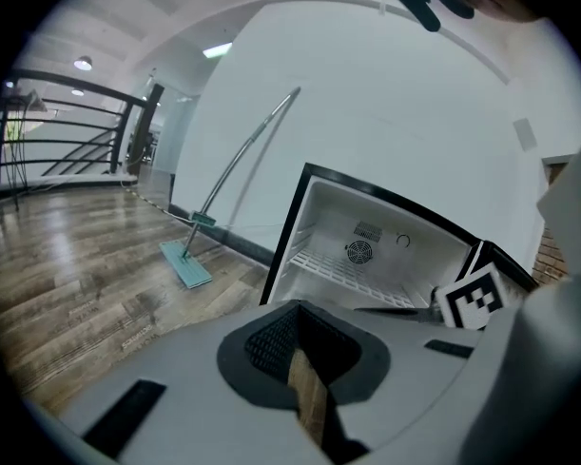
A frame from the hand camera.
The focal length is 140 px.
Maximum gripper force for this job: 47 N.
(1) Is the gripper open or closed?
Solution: I can't tell from this view.
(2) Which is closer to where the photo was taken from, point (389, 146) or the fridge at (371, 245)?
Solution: The fridge at (371, 245)
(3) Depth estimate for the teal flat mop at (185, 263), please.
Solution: 0.515 m
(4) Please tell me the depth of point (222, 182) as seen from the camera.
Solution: 0.525 m
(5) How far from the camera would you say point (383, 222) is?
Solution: 0.384 m
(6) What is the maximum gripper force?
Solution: 47 N
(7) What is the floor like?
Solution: The floor has a wood-plank look in brown and grey tones.
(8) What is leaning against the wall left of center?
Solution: It is a flat mop with a teal head and a long metal handle.
